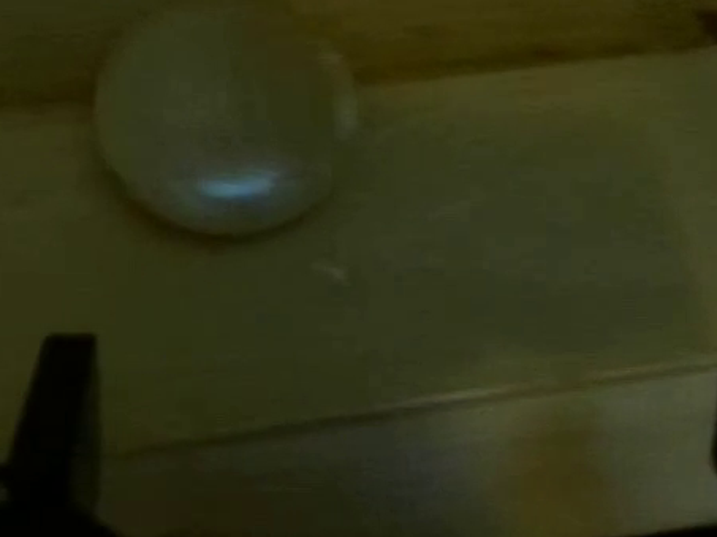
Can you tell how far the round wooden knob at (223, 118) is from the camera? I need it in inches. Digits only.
8
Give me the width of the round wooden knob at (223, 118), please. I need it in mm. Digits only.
45
